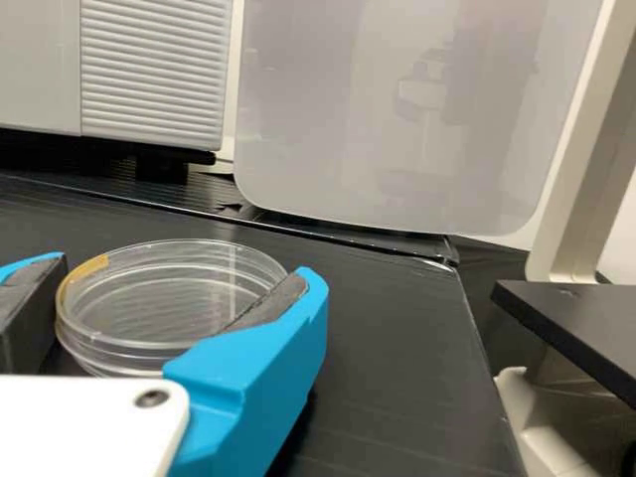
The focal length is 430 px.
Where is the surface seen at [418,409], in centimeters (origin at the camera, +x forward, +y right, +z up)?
(13.4, 3.1, -5.3)

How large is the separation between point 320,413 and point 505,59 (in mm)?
216

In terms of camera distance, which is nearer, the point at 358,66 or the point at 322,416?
the point at 322,416

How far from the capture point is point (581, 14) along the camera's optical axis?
231 mm

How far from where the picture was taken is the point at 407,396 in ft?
0.457

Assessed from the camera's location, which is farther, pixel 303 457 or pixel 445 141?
pixel 445 141

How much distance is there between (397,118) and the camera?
0.259 metres

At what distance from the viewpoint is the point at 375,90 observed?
25.3cm

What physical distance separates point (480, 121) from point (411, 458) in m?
0.202

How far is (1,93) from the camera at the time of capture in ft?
0.978

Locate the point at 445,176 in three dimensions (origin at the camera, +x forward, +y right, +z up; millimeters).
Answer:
(272, 80, 38)

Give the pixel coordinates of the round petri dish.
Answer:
(164, 299)

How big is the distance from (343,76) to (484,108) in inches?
3.33

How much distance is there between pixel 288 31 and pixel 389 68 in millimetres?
60

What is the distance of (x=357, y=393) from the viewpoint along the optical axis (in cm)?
13.7

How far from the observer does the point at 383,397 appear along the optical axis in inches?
5.37

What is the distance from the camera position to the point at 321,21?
9.36 inches
